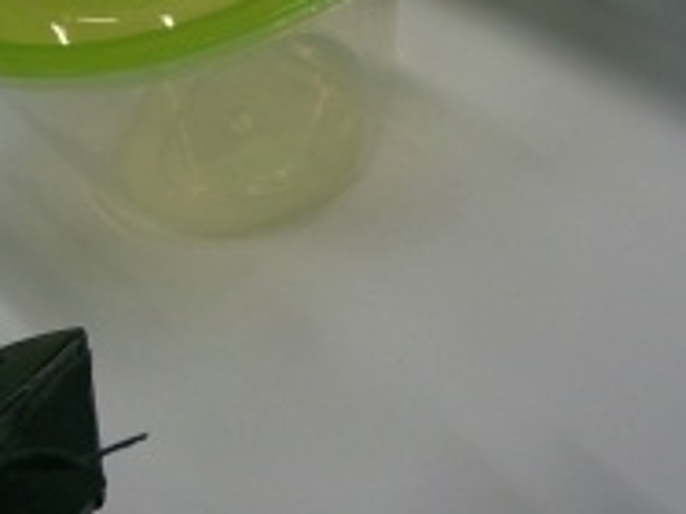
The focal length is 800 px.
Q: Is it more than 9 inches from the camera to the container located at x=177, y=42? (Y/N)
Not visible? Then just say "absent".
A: N
